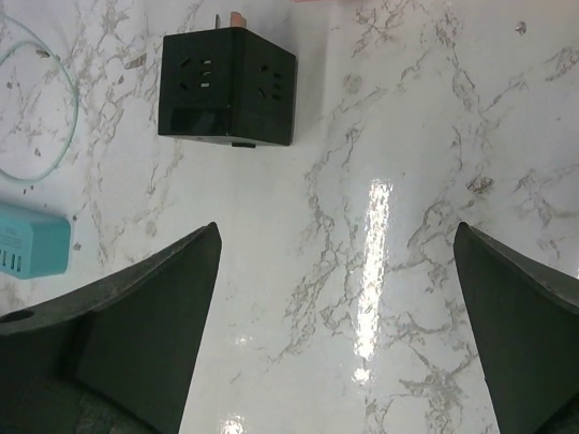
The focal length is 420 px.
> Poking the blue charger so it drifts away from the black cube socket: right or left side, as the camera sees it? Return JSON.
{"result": "right"}
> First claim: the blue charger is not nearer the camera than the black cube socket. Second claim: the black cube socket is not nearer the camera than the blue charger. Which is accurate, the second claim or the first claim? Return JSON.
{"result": "the first claim"}
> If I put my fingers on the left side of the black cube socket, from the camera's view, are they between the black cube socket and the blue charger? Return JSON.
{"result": "yes"}
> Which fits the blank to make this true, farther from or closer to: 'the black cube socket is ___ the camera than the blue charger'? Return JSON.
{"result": "closer to"}
